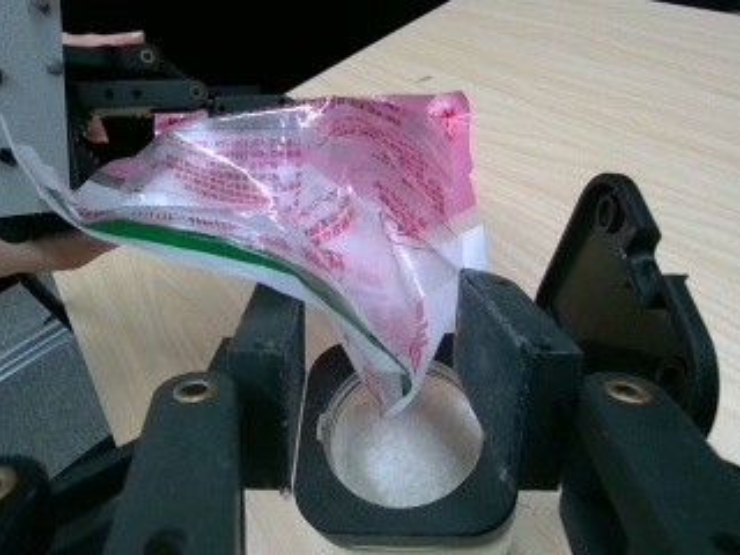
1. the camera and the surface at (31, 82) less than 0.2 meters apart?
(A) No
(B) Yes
(B) Yes
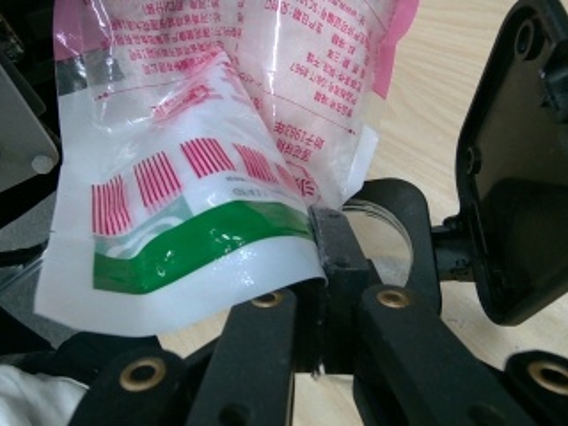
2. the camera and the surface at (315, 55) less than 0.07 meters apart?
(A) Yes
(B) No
(B) No
